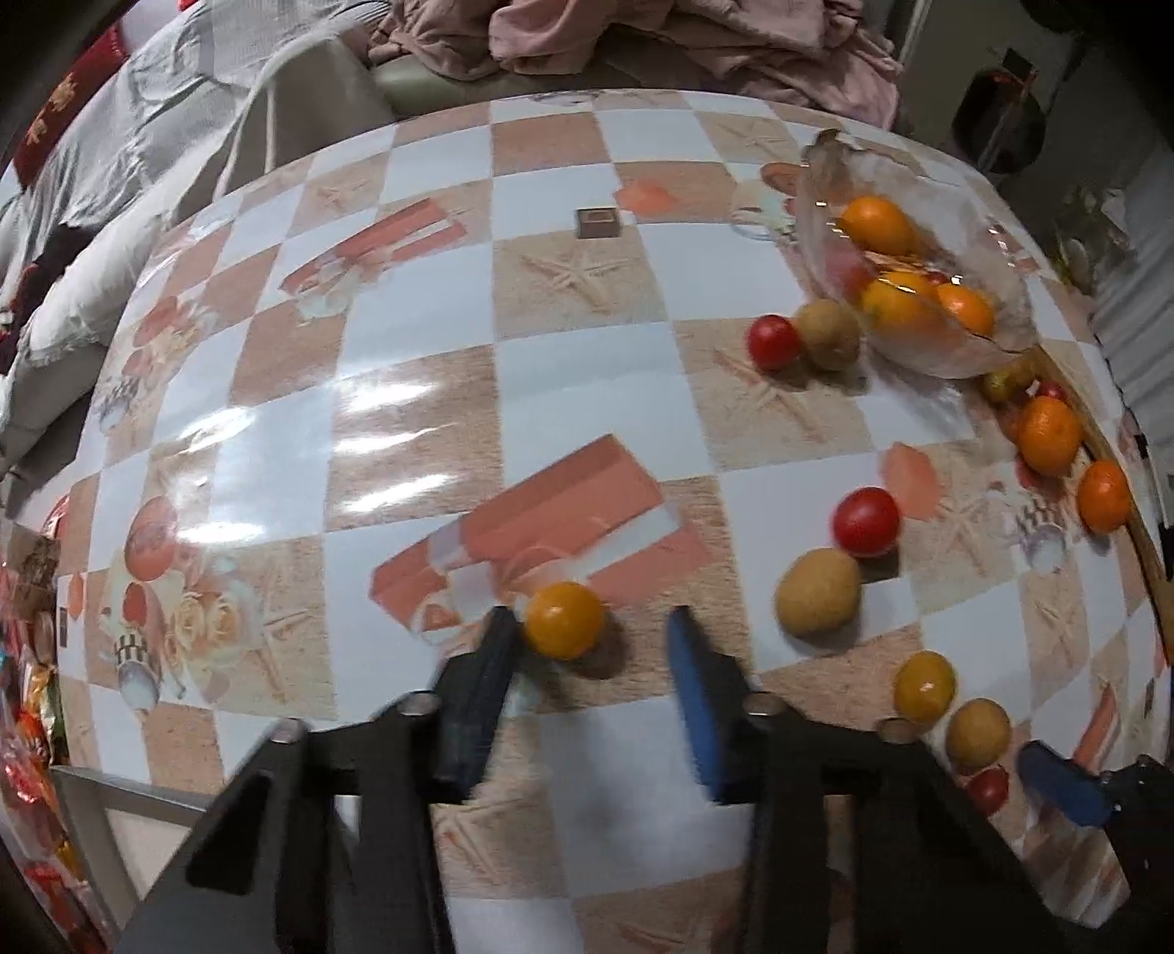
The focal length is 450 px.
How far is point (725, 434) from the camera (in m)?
0.145
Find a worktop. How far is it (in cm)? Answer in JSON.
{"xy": [412, 352], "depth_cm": 15.7}
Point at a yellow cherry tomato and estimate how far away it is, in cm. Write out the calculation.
Position in the image: (565, 618)
Edges: (528, 602), (600, 638)
Apparent size = √((600 − 528)² + (638 − 602)²) = 80 px
Real size ≈ 2.1 cm
Depth = focal length × real size / apparent size = 450 × 2.1 / 80 = 11.8 cm
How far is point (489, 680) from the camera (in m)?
0.086
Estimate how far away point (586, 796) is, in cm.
11.1
